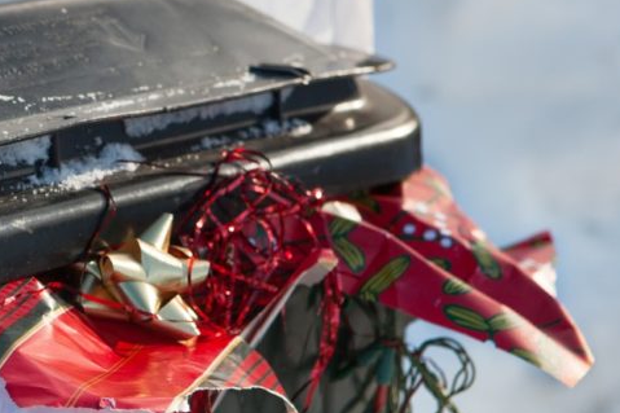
I want to know how far the torn gift wrap near x=100, y=355 is from the camera. Measure in meters. Tell me briefly. Its depth is about 1.044 m.
I want to know how far the gold gift bow is from the camera. Measure in meters. Tell me briefly. I'd say 1.077 m.
How far back from the lens is the shiny red mesh ribbon (meters)? Tell me briefly. 1.164 m or so.
